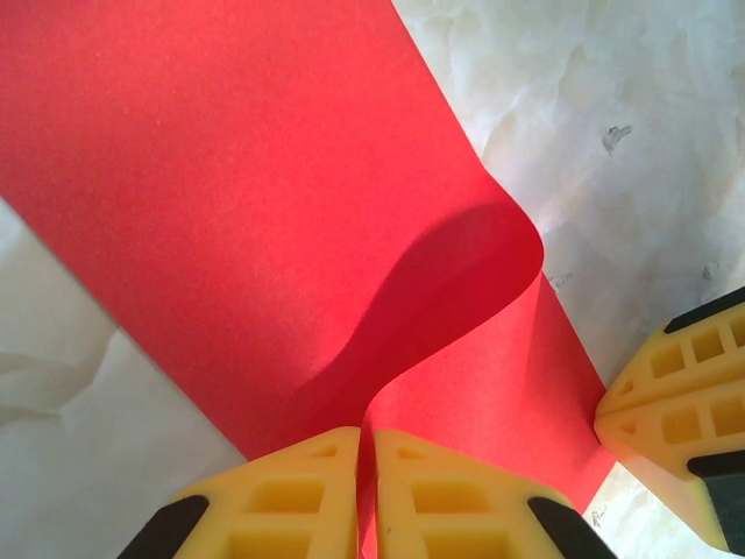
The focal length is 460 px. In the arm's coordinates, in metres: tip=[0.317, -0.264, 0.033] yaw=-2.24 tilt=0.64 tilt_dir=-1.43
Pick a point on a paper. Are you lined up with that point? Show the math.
Paper: at (233, 210)
Spot straight below the gripper: (332, 424)
Gap right in the image: about -0.024 m
Gap up in the image: about 0.050 m
Image right, in the arm's axes = (cos(yaw), sin(yaw)) = (cos(-2.24), sin(-2.24)) = (-0.620, -0.784)
Image up, in the arm's axes = (-sin(yaw), cos(yaw)) = (0.784, -0.620)
Move = gap right * image right + gap up * image up = -0.024 * (-0.620, -0.784) + 0.050 * (0.784, -0.620) = (0.054, -0.012) m
New position = tip + move = (0.317, -0.264) + (0.054, -0.012) = (0.371, -0.276) m
Distance to move = sqrt(0.054^2 + (-0.012)^2) = 0.055 m
Lined up (within 0.02 m)? 0.055 >= 0.02, so no
